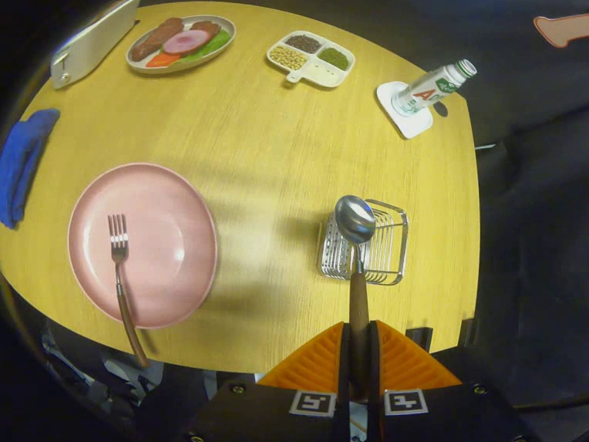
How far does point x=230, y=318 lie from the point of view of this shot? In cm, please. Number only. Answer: 30.3
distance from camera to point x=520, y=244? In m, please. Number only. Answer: 0.596
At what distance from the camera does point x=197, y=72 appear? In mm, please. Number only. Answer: 347
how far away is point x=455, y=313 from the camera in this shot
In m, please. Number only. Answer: 0.433
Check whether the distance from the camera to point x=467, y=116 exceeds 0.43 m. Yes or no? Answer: Yes.
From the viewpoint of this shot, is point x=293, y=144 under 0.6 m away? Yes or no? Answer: Yes.
